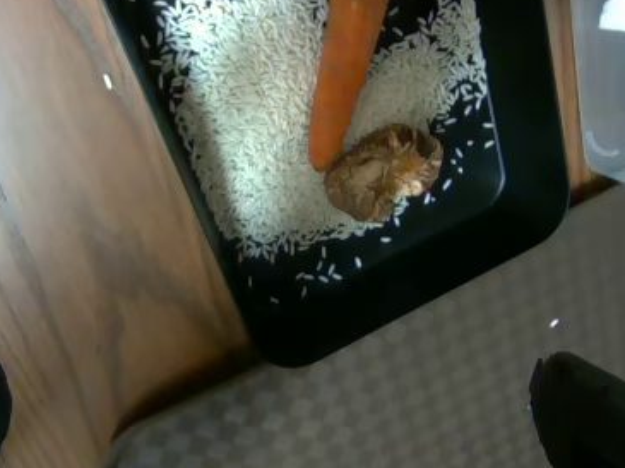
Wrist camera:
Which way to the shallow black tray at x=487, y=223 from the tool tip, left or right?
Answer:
right
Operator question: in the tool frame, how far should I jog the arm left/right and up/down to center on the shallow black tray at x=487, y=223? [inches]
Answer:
right 5 in and down 4 in
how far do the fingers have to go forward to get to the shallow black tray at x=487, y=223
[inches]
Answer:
roughly 8 in
